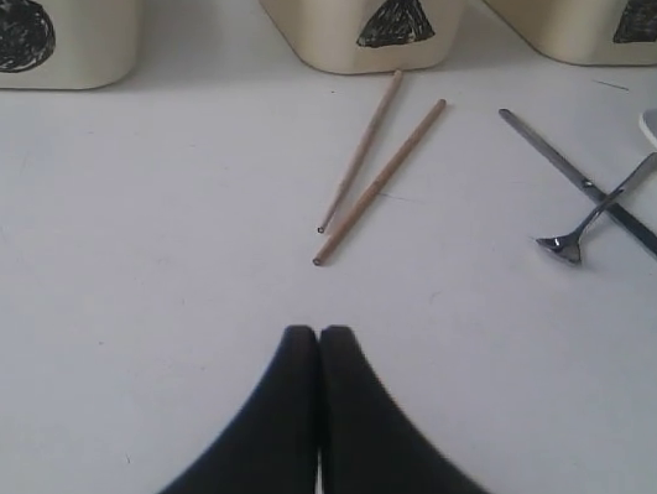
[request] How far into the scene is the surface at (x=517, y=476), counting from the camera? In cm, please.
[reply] 27.4
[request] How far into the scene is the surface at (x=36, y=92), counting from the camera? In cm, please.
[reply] 46.3
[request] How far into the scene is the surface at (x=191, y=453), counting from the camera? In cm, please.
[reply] 26.3
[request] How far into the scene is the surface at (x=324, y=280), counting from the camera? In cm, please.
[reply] 34.8
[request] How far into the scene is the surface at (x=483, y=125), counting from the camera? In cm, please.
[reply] 50.1
